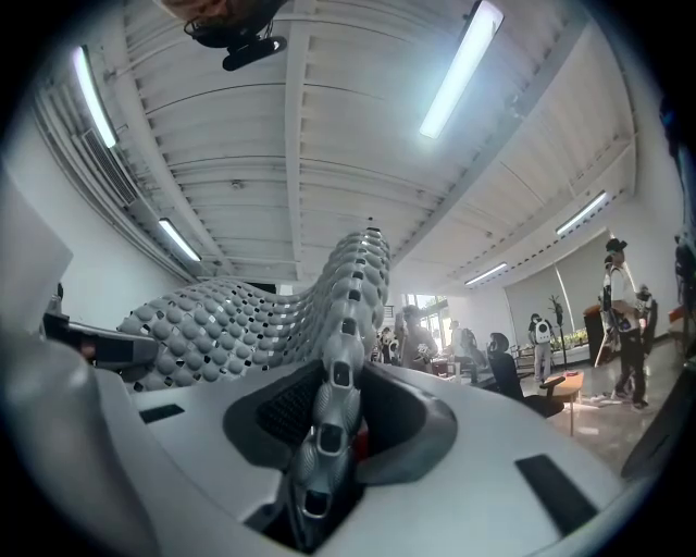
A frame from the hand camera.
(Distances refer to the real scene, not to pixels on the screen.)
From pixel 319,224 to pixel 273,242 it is 1.0 meters.
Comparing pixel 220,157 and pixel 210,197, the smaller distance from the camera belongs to pixel 220,157.
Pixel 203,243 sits 2.4 meters from the camera.
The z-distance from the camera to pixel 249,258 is 3.4 meters.
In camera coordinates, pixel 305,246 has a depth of 3.2 meters.
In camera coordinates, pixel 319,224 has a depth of 2.6 meters.
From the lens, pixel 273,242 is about 2.9 meters away.
